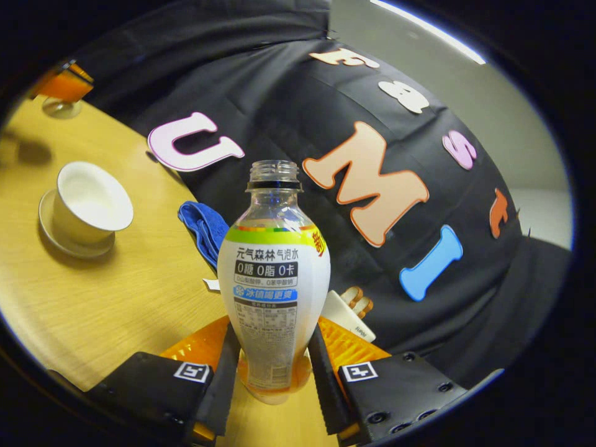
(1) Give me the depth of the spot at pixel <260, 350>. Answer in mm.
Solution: The camera sees the spot at pixel <260, 350> at a depth of 90 millimeters.
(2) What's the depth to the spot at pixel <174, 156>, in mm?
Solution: From where the picture was taken, the spot at pixel <174, 156> is about 532 millimeters away.
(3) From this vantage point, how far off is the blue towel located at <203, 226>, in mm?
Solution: From the viewpoint of this photo, the blue towel located at <203, 226> is 390 millimeters away.
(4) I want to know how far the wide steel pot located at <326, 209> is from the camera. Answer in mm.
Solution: I can't tell, because I don't see any wide steel pot.
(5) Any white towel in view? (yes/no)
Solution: no
